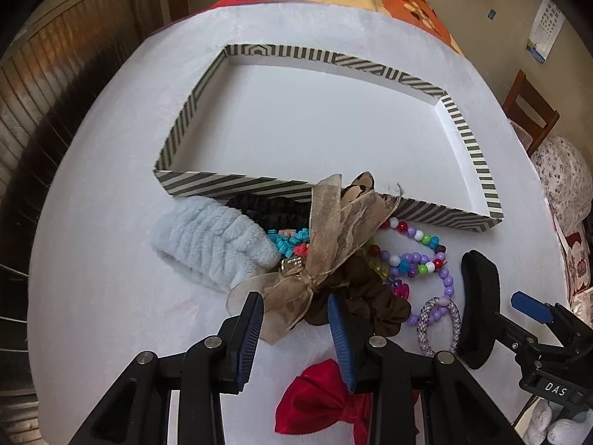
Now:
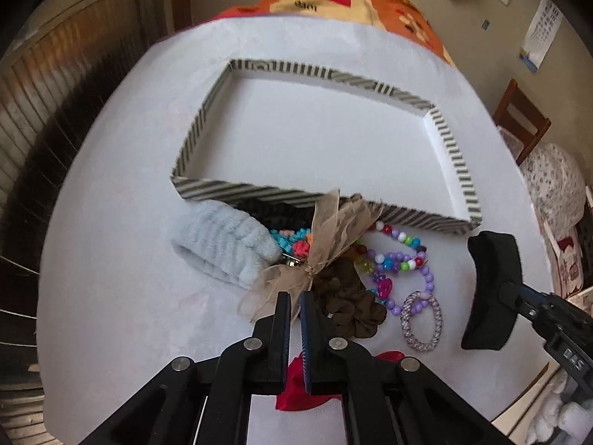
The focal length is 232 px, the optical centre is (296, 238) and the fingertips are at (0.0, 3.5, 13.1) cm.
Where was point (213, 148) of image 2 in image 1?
[205, 138]
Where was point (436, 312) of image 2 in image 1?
[455, 320]
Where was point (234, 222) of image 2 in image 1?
[223, 222]
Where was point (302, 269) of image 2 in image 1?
[301, 280]
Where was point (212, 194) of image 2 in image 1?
[200, 189]
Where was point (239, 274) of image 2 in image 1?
[230, 283]
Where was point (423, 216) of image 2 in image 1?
[442, 212]
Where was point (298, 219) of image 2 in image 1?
[300, 216]
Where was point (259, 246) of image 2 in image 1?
[253, 250]
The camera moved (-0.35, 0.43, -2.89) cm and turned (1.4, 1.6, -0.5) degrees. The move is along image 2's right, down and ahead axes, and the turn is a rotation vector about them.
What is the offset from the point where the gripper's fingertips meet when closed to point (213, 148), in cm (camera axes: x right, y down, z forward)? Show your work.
Match in image 1: (205, 138)
Lens distortion: too large to triangulate
Depth by eye: about 22.7 cm
Right of the camera: about -9.0 cm
Down from the camera: about -9.7 cm
Offset = (right, down, depth) - fingertips = (-9.0, -9.7, 22.7) - (0.0, 3.5, 13.1) = (-9.0, -13.2, 9.6) cm
Between the fingers? no
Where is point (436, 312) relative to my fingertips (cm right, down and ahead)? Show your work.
Match in image 1: (455, 320)
Lens distortion: too large to triangulate
Depth by eye: about 19.3 cm
Right of the camera: about 14.1 cm
Down from the camera: about 7.5 cm
Offset = (right, down, depth) - fingertips = (14.1, 7.5, 19.3) - (0.0, 3.5, 13.1) = (14.1, 4.0, 6.2) cm
Between the fingers? no
